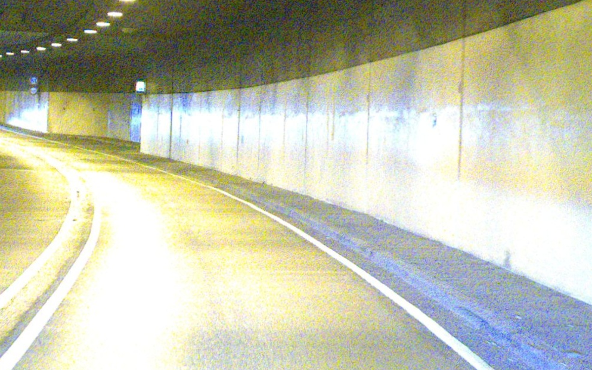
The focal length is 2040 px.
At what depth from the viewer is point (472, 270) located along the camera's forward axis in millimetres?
21826

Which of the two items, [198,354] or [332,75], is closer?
[198,354]

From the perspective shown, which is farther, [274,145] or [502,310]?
[274,145]

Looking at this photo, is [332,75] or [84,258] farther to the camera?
[332,75]

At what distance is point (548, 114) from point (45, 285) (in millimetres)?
5337

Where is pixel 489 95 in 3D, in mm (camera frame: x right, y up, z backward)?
(2325, 1071, -24547)

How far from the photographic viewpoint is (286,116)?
175ft

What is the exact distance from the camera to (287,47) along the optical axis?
54009mm

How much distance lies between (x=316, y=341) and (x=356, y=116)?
25155mm

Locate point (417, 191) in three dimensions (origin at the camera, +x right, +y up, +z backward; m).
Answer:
(1.85, -0.10, -31.21)

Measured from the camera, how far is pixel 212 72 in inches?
2906

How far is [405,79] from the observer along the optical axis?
109ft

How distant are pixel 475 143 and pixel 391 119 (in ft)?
30.3

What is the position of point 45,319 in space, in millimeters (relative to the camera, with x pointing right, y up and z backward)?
(-2055, -1094, -16701)

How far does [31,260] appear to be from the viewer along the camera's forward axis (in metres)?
24.3

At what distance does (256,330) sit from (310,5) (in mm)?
33743

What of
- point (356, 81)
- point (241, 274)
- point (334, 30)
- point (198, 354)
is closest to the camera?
point (198, 354)

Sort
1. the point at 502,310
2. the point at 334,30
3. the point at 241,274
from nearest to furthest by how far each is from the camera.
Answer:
the point at 502,310 < the point at 241,274 < the point at 334,30

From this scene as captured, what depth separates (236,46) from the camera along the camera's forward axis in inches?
2629

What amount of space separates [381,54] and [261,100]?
82.3 feet

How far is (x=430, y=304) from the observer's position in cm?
1861

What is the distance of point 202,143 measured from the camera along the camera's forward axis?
76.0 meters

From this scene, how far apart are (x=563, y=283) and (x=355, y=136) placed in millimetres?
20832
